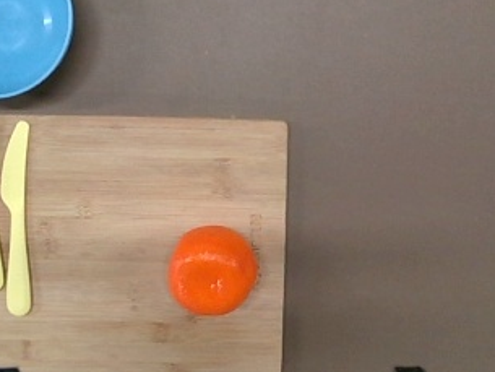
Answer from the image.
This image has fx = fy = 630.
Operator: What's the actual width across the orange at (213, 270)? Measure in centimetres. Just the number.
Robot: 7.2
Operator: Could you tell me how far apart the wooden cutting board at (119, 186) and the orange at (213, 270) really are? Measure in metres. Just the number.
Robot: 0.123
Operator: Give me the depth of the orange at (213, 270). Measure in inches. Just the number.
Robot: 19.8
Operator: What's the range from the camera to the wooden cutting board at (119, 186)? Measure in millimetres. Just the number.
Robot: 561
